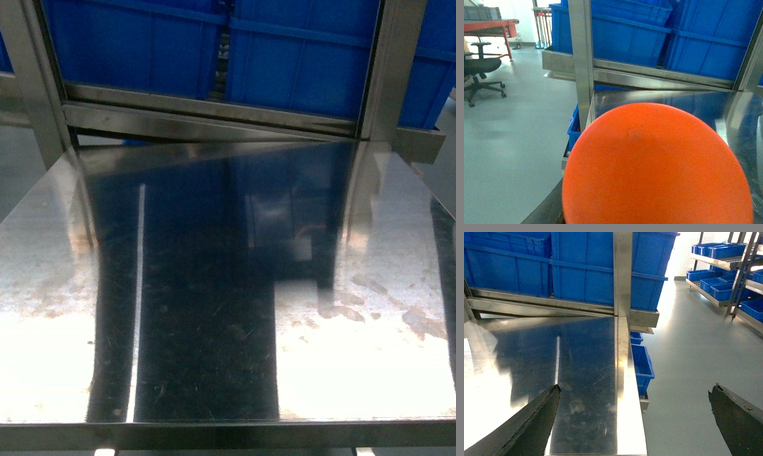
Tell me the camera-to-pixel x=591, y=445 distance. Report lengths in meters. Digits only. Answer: 0.290
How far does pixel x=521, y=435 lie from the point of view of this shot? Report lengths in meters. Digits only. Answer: 0.071
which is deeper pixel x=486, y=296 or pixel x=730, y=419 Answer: pixel x=486, y=296
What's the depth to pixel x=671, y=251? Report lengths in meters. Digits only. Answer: 0.694
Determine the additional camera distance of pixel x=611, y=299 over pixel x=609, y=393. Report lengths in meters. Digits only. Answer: 0.409
